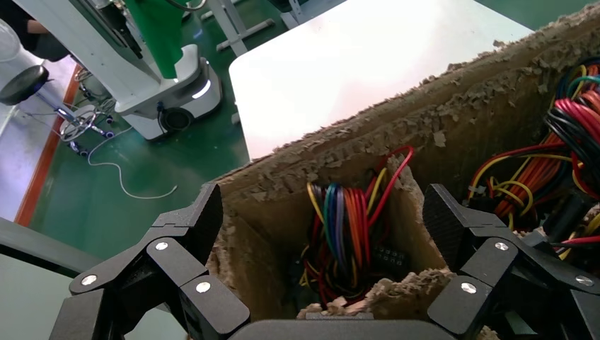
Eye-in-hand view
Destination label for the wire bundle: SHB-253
Which of the box at column 354, row 151 or the spot at column 102, row 217 is the shorter distance from the camera? Answer: the box at column 354, row 151
How far into the scene is the spot at column 457, row 162, counting from the camera? Answer: 0.23 meters
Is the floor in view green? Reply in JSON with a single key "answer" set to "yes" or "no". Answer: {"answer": "yes"}
What's the z-distance of the spot at column 301, row 92 from the camera? Answer: 0.73 meters
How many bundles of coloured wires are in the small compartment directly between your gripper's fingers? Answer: There is one bundle of wires in that compartment.
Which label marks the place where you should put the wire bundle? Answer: The wire bundle should go to the place labelled SHB-253.
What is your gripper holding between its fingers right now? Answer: Your gripper isn't holding anything; its fingers are open.
